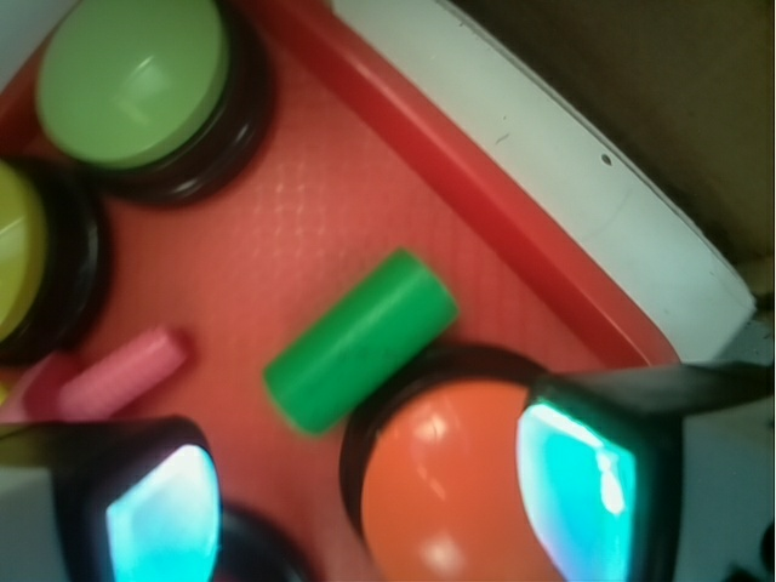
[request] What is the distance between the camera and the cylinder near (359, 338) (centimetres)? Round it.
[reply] 12 cm or so.
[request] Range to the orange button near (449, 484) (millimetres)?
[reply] It's about 110 mm away.
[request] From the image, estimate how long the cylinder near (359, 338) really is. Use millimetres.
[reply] My estimate is 61 mm.
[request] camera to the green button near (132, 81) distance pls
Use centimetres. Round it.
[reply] 12 cm or so.
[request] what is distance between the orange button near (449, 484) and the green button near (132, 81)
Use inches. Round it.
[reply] The distance is about 6 in.
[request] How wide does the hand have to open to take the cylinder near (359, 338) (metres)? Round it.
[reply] 0.03 m wide.
